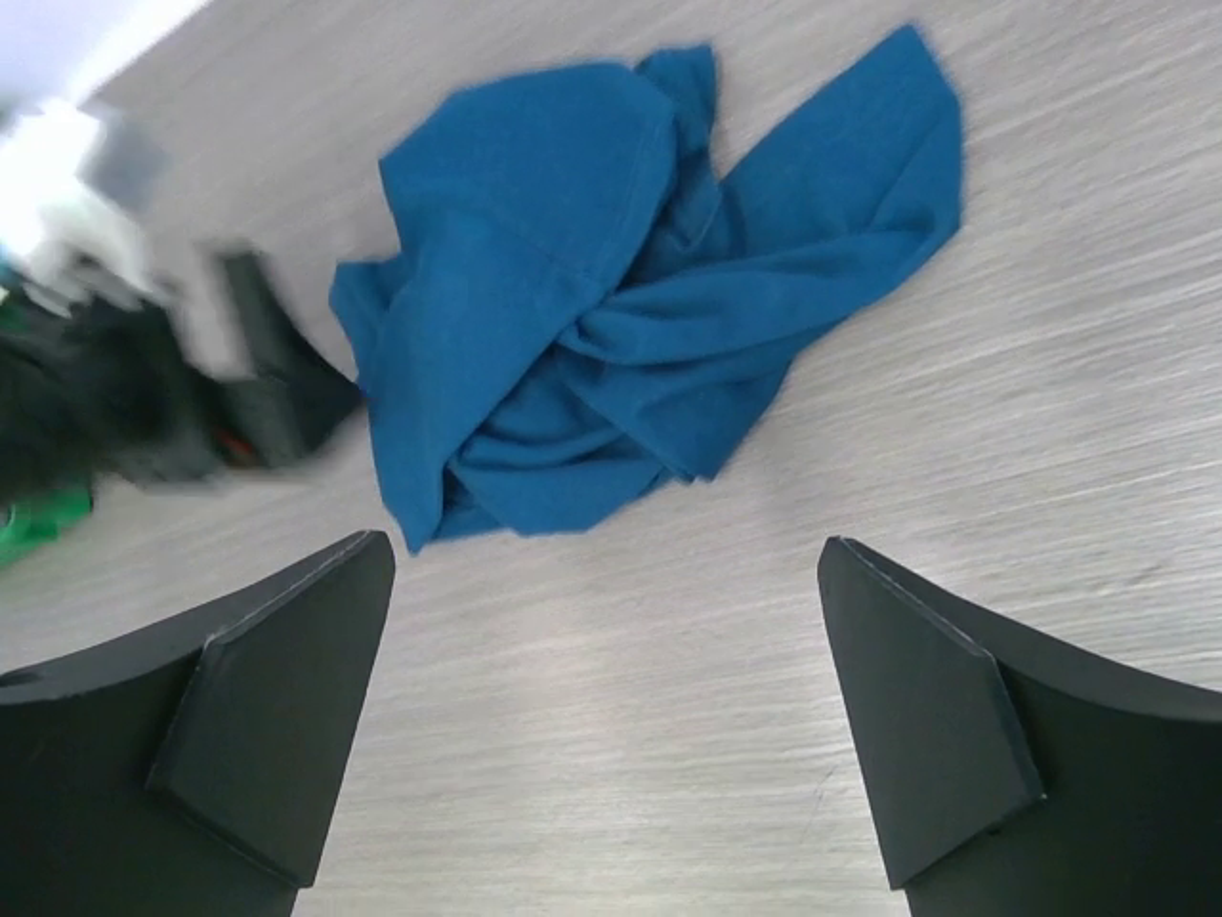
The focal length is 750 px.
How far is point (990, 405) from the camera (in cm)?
31.0
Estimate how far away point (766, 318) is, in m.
0.32
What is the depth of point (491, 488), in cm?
37.2
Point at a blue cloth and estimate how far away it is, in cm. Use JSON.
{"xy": [592, 310], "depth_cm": 34.1}
